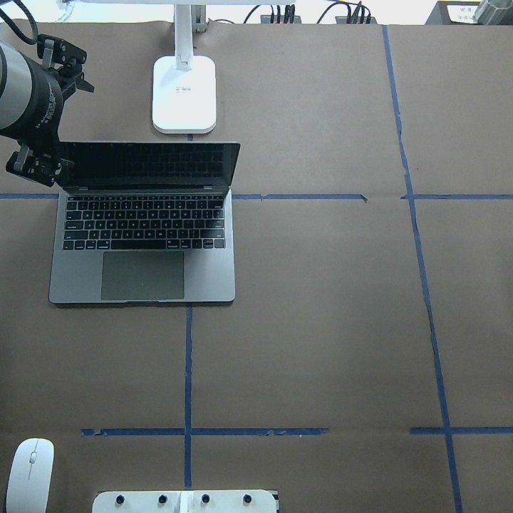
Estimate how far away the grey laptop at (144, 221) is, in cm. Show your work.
Physical size ≈ 31.0 cm
Endpoints: (55, 221), (232, 221)
Size in pixels = 232 - 55 = 177 px
Focal length ≈ 500 px
Distance from the camera = focal length × physical size / size in pixels = 500 × 31.0 / 177 = 87.6 cm
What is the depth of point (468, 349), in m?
0.803
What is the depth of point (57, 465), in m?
0.736
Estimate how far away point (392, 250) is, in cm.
86.3
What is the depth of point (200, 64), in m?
0.974
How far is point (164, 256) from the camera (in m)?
0.847
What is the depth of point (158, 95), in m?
0.951
